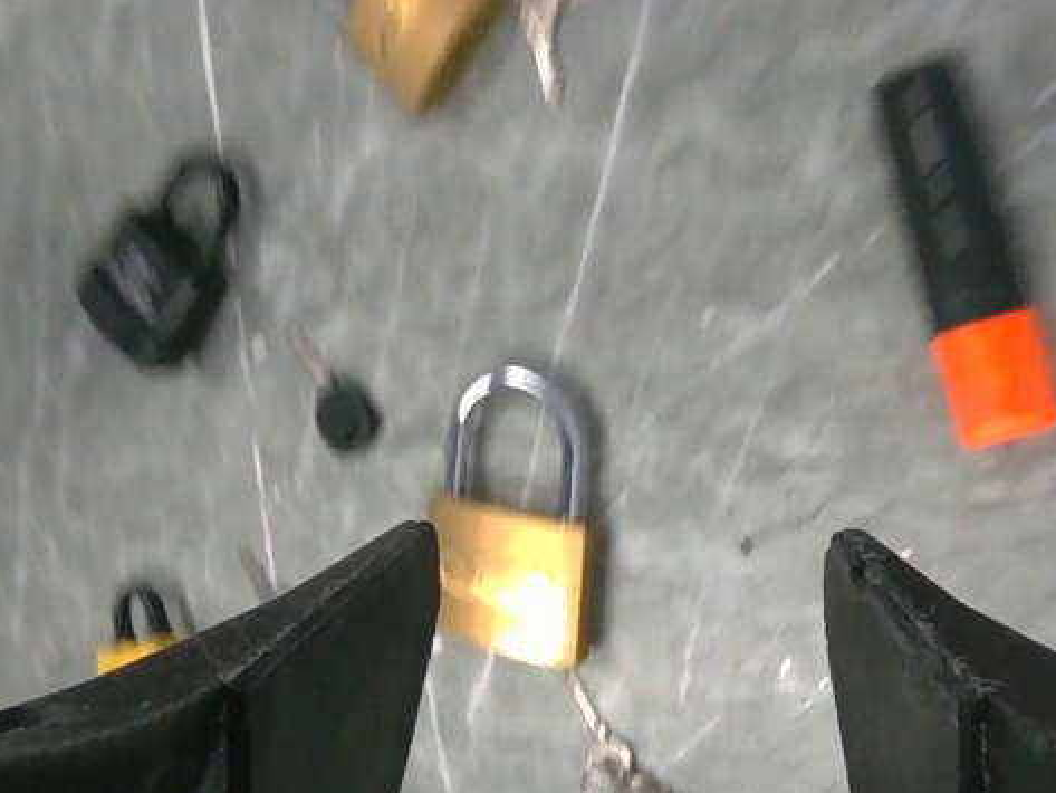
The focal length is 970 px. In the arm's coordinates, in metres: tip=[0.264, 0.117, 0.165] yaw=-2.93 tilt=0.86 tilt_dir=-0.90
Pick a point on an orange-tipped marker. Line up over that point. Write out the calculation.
Orange-tipped marker: at (990, 338)
Going straight down, the gripper lands at: (896, 426)
Gap right in the picture: about 0.028 m
Gap up in the picture: about 0.027 m
Picture right, in the arm's axes = (cos(yaw), sin(yaw)) = (cos(-2.93), sin(-2.93)) = (-0.978, -0.210)
Picture up, in the arm's axes = (-sin(yaw), cos(yaw)) = (0.210, -0.978)
Move = gap right * picture right + gap up * picture up = 0.028 * (-0.978, -0.210) + 0.027 * (0.210, -0.978) = (-0.022, -0.032) m
Target = tip + move = (0.264, 0.117) + (-0.022, -0.032) = (0.242, 0.085) m
Length of the move = sqrt((-0.022)^2 + (-0.032)^2) = 0.039 m
Lined up already (within 0.02 m)? 0.039 >= 0.02, so no
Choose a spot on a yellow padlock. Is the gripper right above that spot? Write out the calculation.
Yellow padlock: at (516, 550)
Going straight down, the gripper lands at: (896, 426)
Gap right in the picture: about -0.126 m
Gap up in the picture: about -0.049 m
Picture right, in the arm's axes = (cos(yaw), sin(yaw)) = (cos(-2.93), sin(-2.93)) = (-0.978, -0.210)
Picture up, in the arm's axes = (-sin(yaw), cos(yaw)) = (0.210, -0.978)
Move = gap right * picture right + gap up * picture up = -0.126 * (-0.978, -0.210) + (-0.049) * (0.210, -0.978) = (0.113, 0.074) m
Target = tip + move = (0.264, 0.117) + (0.113, 0.074) = (0.377, 0.191) m
Length of the move = sqrt(0.113^2 + 0.074^2) = 0.135 m
Lined up (within 0.02 m)? 0.135 >= 0.02, so no
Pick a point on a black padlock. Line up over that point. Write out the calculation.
Black padlock: at (155, 282)
Going straight down, the gripper lands at: (896, 426)
Gap right in the picture: about -0.289 m
Gap up in the picture: about 0.045 m
Picture right, in the arm's axes = (cos(yaw), sin(yaw)) = (cos(-2.93), sin(-2.93)) = (-0.978, -0.210)
Picture up, in the arm's axes = (-sin(yaw), cos(yaw)) = (0.210, -0.978)
Move = gap right * picture right + gap up * picture up = -0.289 * (-0.978, -0.210) + 0.045 * (0.210, -0.978) = (0.292, 0.017) m
Target = tip + move = (0.264, 0.117) + (0.292, 0.017) = (0.556, 0.134) m
Length of the move = sqrt(0.292^2 + 0.017^2) = 0.292 m
Lined up already (within 0.02 m)? 0.292 >= 0.02, so no
